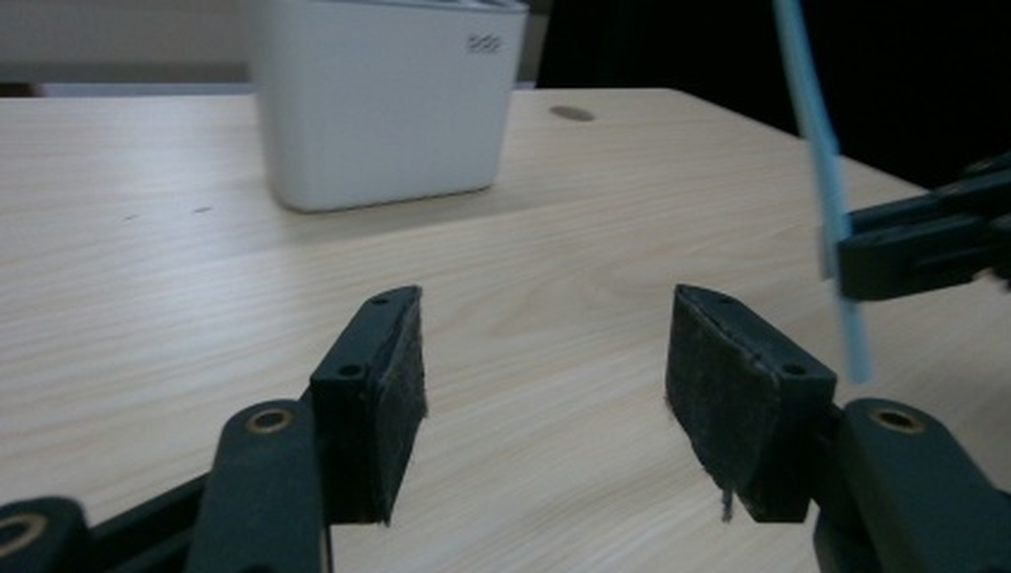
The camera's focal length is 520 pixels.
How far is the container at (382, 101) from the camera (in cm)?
29.2
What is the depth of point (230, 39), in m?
1.36
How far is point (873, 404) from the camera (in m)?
0.07
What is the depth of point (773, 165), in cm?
50.5
